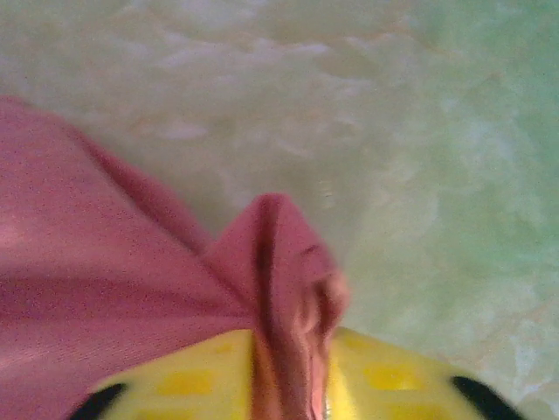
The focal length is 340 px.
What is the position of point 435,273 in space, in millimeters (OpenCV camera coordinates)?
(74, 30, 163)

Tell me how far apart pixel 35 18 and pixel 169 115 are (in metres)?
0.076

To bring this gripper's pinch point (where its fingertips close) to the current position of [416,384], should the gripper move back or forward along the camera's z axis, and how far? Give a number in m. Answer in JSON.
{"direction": "back", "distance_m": 0.027}

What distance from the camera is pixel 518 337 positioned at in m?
0.165

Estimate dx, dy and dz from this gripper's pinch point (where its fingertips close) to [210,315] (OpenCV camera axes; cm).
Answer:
(-3.3, 0.9, 5.4)

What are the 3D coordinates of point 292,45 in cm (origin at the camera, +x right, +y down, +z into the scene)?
(0.5, -7.6, 15.6)

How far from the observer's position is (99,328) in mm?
151

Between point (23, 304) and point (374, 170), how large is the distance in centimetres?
17.1

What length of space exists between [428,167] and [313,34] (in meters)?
0.082

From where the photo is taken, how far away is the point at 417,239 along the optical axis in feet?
0.532

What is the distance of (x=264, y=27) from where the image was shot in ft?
0.510

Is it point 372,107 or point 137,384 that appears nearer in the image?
point 137,384

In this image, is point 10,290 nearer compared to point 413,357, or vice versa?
point 413,357

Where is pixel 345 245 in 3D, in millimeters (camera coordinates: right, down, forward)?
(30, 17, 163)

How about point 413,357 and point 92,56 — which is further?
point 92,56

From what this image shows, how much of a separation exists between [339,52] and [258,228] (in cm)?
8.9

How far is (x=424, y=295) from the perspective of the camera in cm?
16.4

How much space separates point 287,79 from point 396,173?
0.220 feet

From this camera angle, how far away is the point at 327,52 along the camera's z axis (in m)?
0.156

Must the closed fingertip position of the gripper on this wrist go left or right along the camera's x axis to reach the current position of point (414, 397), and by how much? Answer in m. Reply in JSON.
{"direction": "right", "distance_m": 0.021}

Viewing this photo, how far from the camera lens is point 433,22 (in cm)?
15.5

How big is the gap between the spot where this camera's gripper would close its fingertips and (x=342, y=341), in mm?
19

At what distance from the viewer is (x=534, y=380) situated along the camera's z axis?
0.548ft

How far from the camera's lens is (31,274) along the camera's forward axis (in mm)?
147
